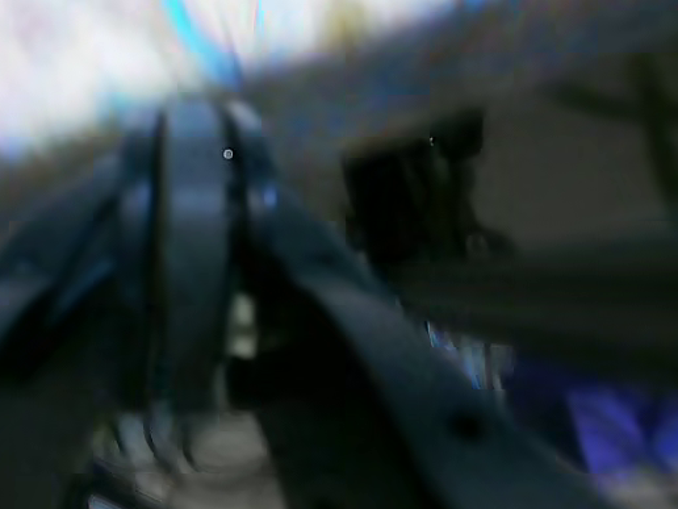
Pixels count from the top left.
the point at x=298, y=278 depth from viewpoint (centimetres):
9
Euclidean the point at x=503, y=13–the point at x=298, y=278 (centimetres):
13
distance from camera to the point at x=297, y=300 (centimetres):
9
